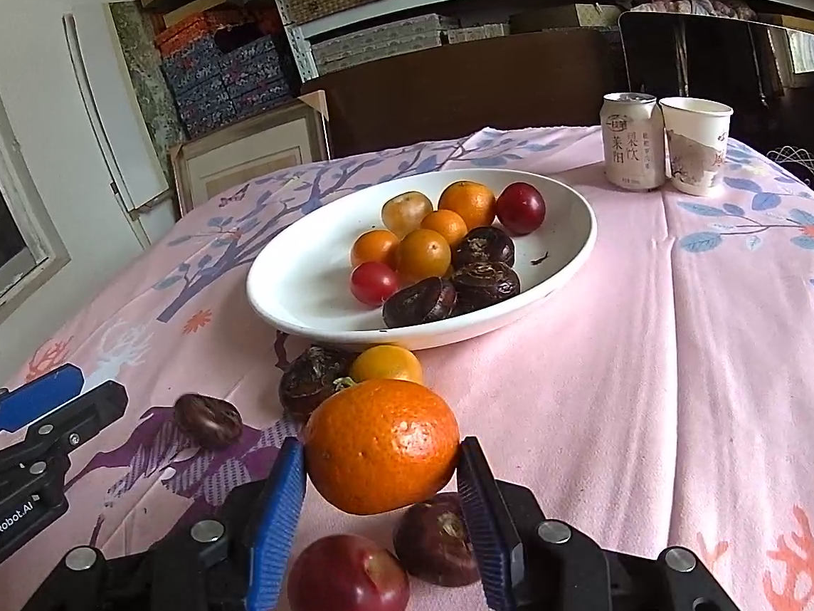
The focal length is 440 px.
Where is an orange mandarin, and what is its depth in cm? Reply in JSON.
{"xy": [381, 448], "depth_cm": 10.8}
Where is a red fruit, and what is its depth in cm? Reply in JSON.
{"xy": [346, 587], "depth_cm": 11.8}
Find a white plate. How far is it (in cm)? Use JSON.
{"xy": [302, 273], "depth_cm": 35.1}
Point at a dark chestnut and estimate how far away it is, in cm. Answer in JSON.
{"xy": [437, 540], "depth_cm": 14.0}
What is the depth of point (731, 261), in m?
0.228
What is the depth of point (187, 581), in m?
0.062
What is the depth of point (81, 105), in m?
1.058
